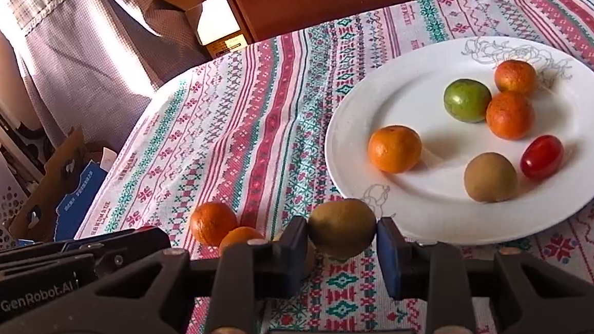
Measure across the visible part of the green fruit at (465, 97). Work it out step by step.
Physical size: about 2.9 cm
Edges: (459, 120), (472, 79)
Size in pixels = sqrt((472 - 459)^2 + (120 - 79)^2) = 43 px
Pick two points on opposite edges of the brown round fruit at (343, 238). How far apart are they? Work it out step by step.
Physical size: about 2.2 cm
Edges: (338, 200), (347, 260)
Size in pixels = sqrt((347 - 338)^2 + (260 - 200)^2) = 61 px
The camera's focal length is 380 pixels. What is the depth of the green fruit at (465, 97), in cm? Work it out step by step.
Depth = focal length * physical size / size in pixels = 380 * 2.9 / 43 = 25.6 cm
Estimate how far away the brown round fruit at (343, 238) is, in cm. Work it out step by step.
Depth = focal length * physical size / size in pixels = 380 * 2.2 / 61 = 13.7 cm
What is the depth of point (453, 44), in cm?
32.0
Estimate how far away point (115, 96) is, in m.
0.589
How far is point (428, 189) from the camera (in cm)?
22.4
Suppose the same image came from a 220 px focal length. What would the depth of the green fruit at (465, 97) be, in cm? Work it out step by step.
Depth = focal length * physical size / size in pixels = 220 * 2.9 / 43 = 14.8 cm
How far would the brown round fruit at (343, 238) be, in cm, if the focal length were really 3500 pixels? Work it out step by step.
Depth = focal length * physical size / size in pixels = 3500 * 2.2 / 61 = 126.2 cm
